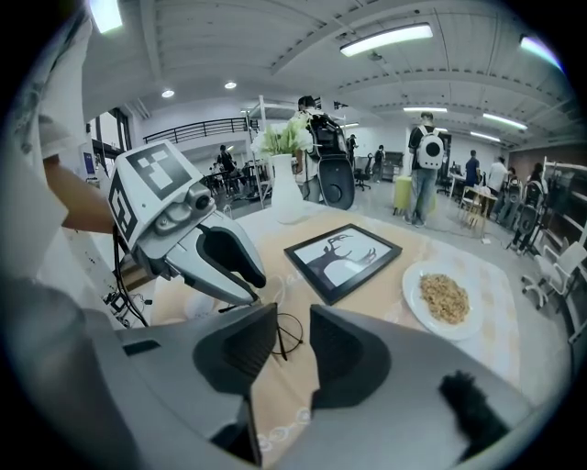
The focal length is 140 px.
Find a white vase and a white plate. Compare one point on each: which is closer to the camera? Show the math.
White vase: at (286, 196), depth ≈ 39.7 cm
White plate: at (413, 301), depth ≈ 15.2 cm
Depths: 15.2 < 39.7
Closer: white plate
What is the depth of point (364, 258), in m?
0.243
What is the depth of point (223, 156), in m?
3.311
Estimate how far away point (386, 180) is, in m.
4.225
